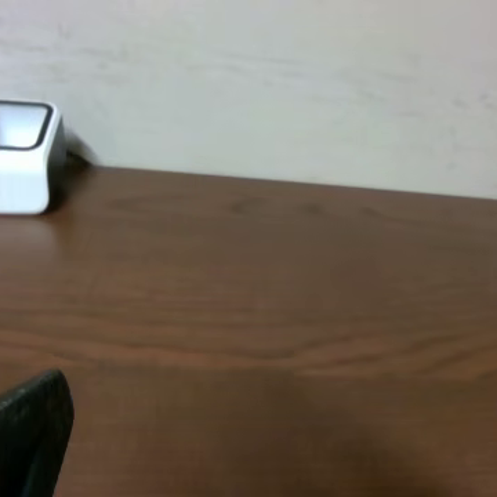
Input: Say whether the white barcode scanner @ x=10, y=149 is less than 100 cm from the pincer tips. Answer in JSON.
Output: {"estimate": true}
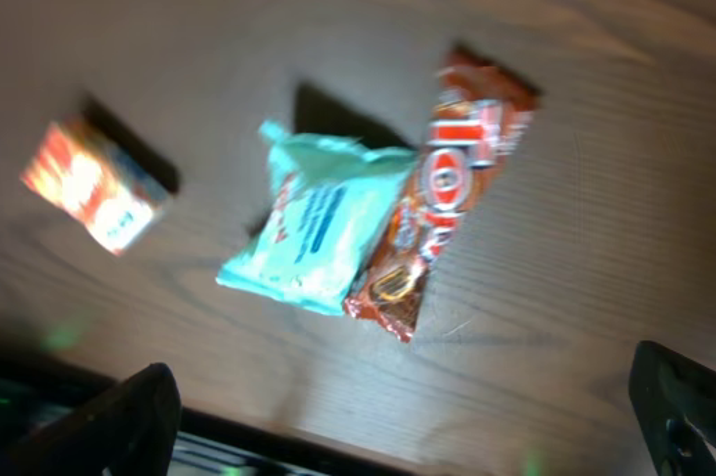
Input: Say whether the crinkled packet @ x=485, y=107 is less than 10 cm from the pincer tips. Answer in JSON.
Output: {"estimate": false}
